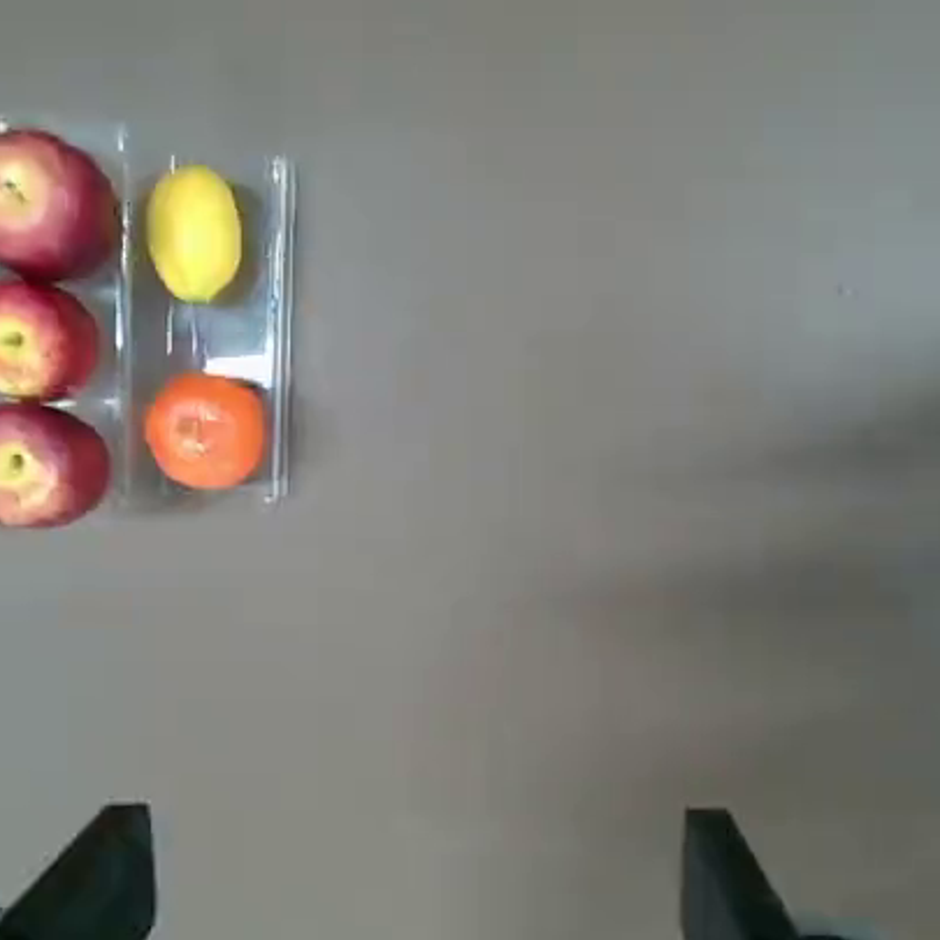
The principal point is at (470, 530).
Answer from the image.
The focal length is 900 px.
From the gripper camera's point of view, where exactly is the lemon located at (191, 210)? Please answer with x, y, z in centimeters using the axes x right, y down, z forward.
(-17.1, -19.7, 55.0)
